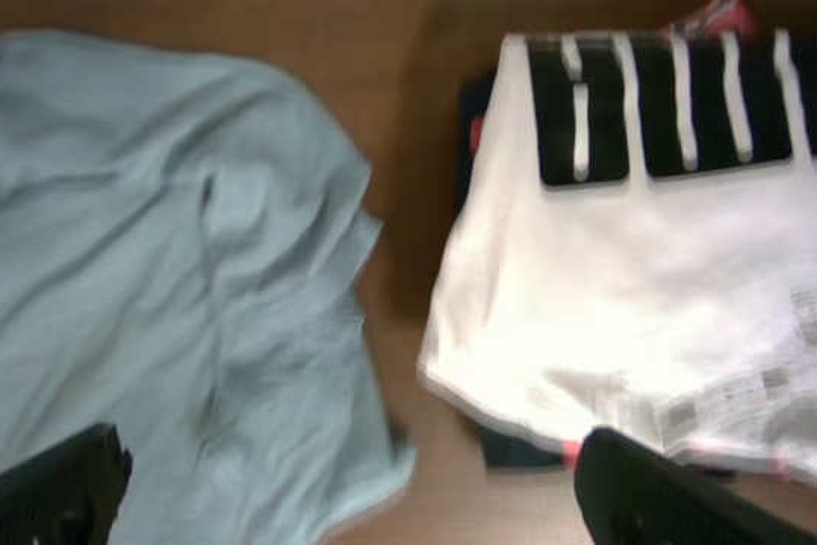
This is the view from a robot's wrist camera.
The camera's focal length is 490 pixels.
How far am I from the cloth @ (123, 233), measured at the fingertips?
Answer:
30.4cm
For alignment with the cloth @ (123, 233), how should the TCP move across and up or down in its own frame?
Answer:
16.2cm left, 4.8cm down
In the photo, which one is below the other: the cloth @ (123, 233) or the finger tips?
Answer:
the finger tips
